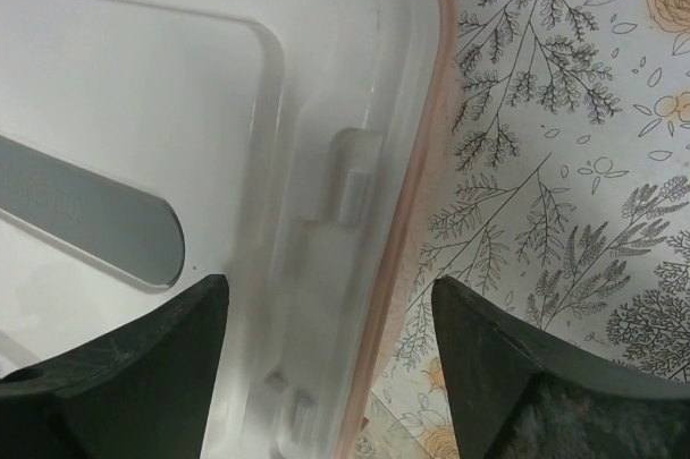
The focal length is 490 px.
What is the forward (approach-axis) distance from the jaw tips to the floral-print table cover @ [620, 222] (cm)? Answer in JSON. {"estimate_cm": 7.8}
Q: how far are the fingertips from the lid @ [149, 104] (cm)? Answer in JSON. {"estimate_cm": 8.3}
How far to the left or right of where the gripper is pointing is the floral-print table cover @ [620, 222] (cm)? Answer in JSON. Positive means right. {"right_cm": 14.5}
